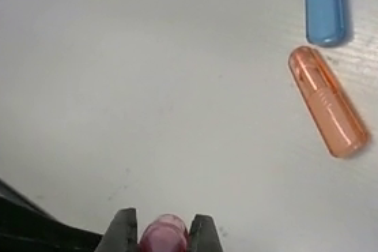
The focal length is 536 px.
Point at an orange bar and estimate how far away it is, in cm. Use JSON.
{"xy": [328, 101], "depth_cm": 36.6}
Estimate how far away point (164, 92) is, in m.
0.473
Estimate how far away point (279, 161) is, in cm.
40.5
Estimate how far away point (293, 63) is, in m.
0.385
